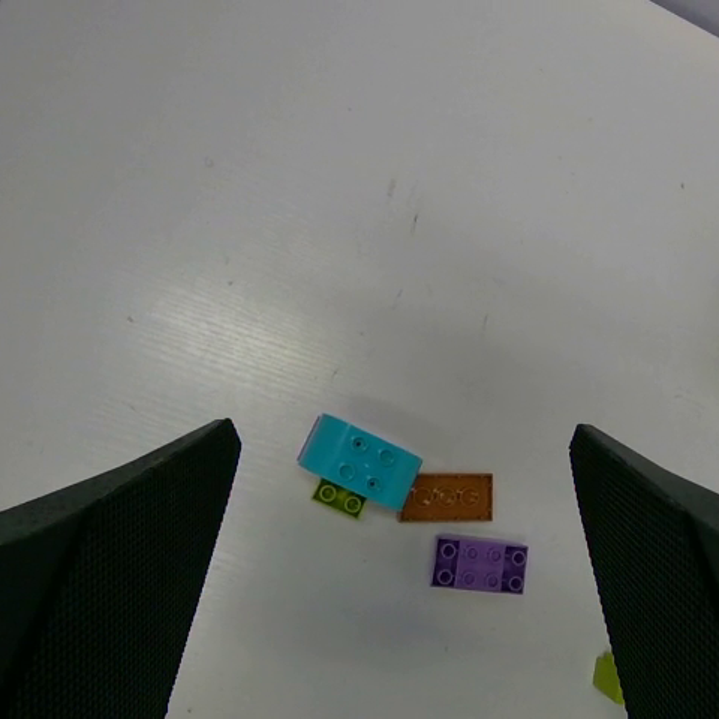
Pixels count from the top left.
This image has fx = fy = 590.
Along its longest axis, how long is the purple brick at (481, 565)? It's about 61 millimeters long.
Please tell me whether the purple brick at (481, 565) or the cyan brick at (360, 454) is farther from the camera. The purple brick is deeper.
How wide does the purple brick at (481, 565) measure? Roughly 32 millimeters.
